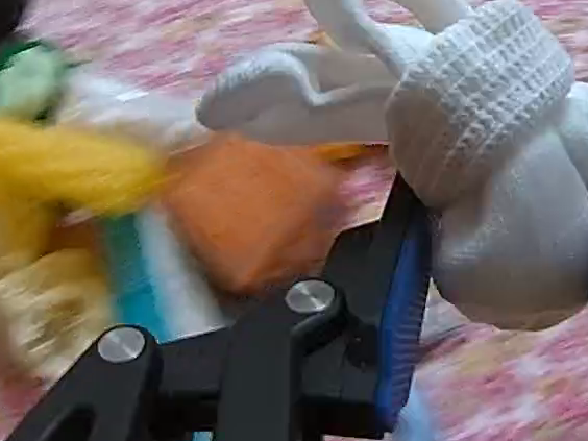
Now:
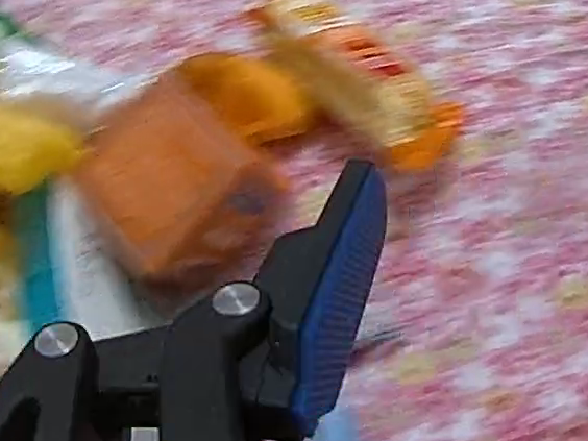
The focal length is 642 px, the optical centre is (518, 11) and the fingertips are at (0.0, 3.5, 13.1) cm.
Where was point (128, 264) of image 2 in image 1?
[218, 278]
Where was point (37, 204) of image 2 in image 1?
[126, 226]
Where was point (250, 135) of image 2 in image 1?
[323, 154]
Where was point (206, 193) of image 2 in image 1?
[293, 209]
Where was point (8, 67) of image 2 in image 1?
[79, 94]
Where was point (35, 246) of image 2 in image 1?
[128, 266]
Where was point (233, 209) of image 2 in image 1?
[314, 223]
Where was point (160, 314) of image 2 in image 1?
[231, 318]
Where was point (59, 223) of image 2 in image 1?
[151, 242]
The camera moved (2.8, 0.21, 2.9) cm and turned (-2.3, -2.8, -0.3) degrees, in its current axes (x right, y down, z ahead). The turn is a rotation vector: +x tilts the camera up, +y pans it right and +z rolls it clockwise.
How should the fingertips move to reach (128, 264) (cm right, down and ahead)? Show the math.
In image 1: (218, 278)
Lens distortion: too large to triangulate
Depth ≈ 15.2 cm
Right of the camera ≈ -11.4 cm
Down from the camera ≈ 7.4 cm
Offset = (right, down, depth) − fingertips = (-11.4, 7.4, 15.2) − (0.0, 3.5, 13.1) = (-11.4, 3.9, 2.1) cm
Between the fingers? no
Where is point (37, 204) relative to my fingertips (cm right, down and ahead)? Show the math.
In image 1: (126, 226)
Lens distortion: too large to triangulate
Depth ≈ 14.2 cm
Right of the camera ≈ -14.1 cm
Down from the camera ≈ 5.6 cm
Offset = (right, down, depth) − fingertips = (-14.1, 5.6, 14.2) − (0.0, 3.5, 13.1) = (-14.1, 2.1, 1.1) cm
Between the fingers? no
